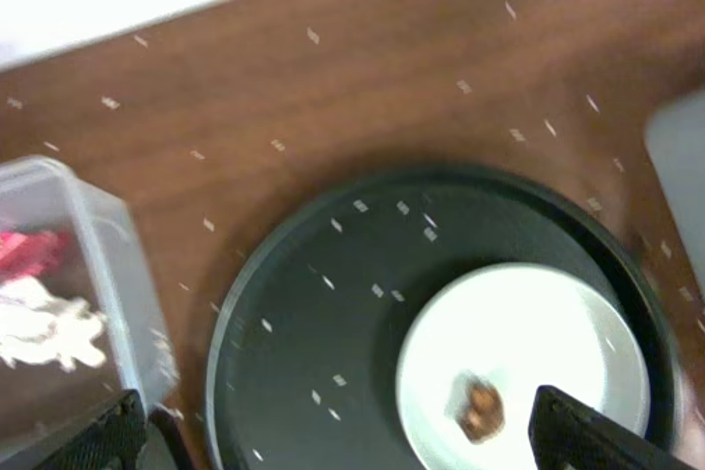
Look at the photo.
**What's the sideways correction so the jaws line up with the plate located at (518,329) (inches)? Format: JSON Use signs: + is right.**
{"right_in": 5.5}

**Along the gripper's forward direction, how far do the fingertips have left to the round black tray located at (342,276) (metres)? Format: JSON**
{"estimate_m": 0.250}

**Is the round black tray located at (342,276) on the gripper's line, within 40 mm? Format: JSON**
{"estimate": false}

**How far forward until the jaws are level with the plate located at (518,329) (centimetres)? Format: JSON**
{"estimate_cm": 22.6}

